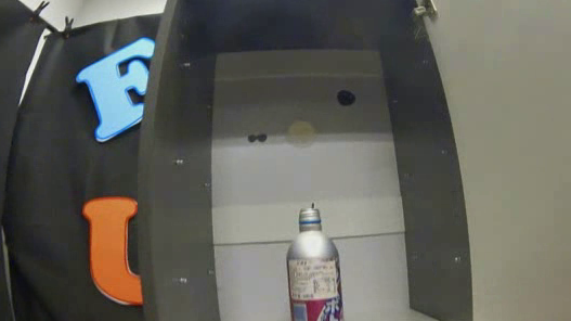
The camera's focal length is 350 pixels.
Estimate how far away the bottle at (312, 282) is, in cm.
39.0
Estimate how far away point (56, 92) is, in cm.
76.9
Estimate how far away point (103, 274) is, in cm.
68.0
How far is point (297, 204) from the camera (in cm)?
61.0
